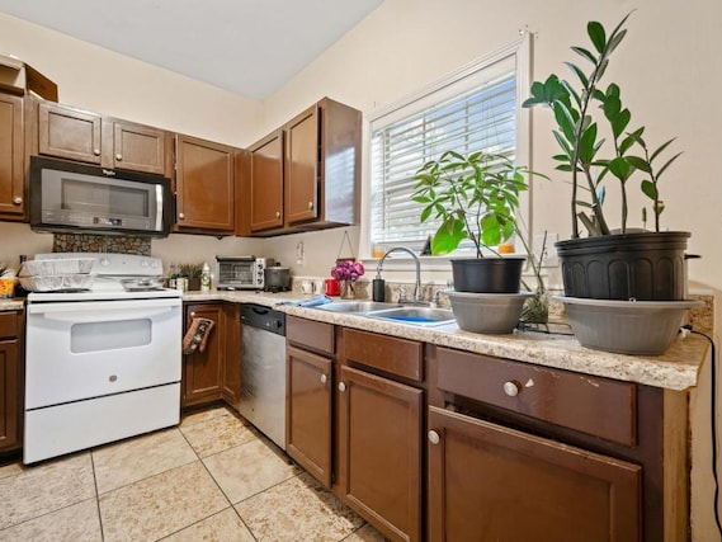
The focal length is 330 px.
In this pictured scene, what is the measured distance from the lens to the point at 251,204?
2.76 m

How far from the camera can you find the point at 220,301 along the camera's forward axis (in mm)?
2416

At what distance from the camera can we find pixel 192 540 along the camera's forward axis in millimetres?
1273

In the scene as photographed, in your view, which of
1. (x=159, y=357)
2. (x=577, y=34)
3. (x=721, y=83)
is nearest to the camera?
(x=721, y=83)

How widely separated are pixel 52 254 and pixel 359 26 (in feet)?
8.58

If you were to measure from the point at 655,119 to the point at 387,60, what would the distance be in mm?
1495

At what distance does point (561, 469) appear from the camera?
0.81 metres

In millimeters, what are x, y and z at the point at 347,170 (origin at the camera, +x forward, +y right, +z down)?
(2226, -101, -672)

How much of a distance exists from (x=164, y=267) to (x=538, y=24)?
115 inches

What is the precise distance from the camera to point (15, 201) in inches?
75.0

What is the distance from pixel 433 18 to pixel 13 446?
10.6ft

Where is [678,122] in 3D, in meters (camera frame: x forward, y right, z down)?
(1.16, 1.05, -0.49)

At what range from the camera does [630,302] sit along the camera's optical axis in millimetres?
739

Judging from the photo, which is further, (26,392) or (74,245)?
(74,245)

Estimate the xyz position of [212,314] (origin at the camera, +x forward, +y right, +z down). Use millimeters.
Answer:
(2383, -1094, 316)

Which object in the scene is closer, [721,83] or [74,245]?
[721,83]

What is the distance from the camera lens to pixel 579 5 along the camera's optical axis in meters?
1.37

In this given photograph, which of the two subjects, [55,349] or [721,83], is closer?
[721,83]

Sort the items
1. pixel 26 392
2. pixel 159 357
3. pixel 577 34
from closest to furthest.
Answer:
pixel 577 34 < pixel 26 392 < pixel 159 357

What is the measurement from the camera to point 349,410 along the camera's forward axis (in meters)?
1.37

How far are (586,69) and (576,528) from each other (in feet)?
5.07

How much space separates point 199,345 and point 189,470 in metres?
0.80

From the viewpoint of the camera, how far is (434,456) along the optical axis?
105 cm
